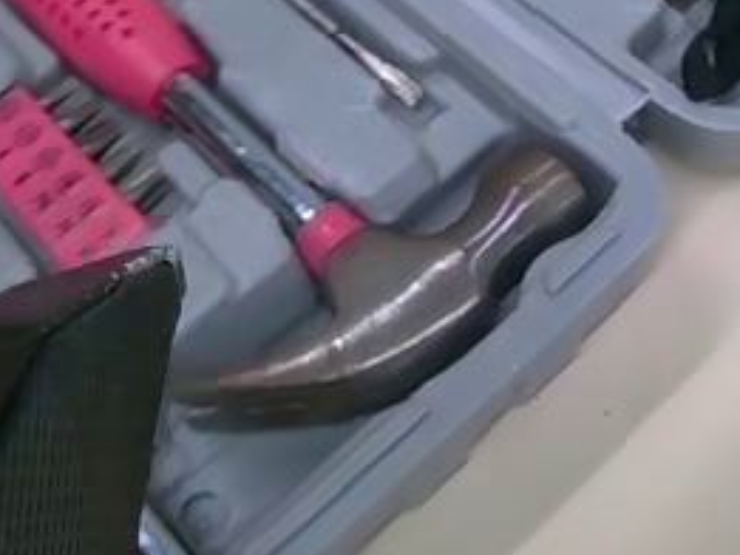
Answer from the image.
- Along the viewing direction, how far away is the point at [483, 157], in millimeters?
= 201
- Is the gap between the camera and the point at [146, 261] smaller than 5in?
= Yes
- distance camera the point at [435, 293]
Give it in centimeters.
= 18.1
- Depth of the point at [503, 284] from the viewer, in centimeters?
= 18.2
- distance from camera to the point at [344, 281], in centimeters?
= 18.7
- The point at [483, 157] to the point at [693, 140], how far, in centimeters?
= 3.8
